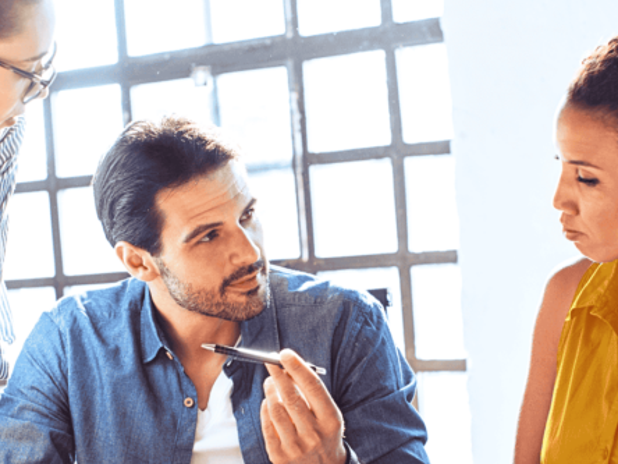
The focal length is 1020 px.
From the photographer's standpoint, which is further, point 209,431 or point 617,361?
point 209,431

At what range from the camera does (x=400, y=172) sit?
10.1ft

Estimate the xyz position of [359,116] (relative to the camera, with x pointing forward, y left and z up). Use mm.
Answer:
(3124, -155, 353)

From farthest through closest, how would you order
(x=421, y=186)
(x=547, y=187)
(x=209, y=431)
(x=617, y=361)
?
(x=421, y=186), (x=547, y=187), (x=209, y=431), (x=617, y=361)

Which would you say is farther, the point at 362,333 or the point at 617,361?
the point at 362,333

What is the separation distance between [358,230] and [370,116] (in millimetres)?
351

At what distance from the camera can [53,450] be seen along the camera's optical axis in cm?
172

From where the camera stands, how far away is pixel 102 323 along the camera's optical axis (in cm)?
188

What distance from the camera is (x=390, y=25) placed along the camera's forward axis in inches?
121

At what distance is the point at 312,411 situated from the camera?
1.41 meters

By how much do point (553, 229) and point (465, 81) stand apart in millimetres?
446

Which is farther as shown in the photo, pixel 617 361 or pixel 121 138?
pixel 121 138

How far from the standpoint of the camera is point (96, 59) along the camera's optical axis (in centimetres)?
346

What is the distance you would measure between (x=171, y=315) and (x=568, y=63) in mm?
1274

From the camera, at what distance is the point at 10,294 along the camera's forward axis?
3605mm

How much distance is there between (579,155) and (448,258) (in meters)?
1.58

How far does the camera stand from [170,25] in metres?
3.35

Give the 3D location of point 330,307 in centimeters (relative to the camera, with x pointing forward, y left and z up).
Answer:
(181, -4, -13)

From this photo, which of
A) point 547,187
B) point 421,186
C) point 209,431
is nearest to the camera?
point 209,431

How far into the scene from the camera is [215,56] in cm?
325

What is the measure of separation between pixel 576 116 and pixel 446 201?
1.58m

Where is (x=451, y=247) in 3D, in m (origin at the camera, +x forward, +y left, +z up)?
(3.05, -0.42, -0.05)

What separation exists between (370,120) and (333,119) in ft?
0.40
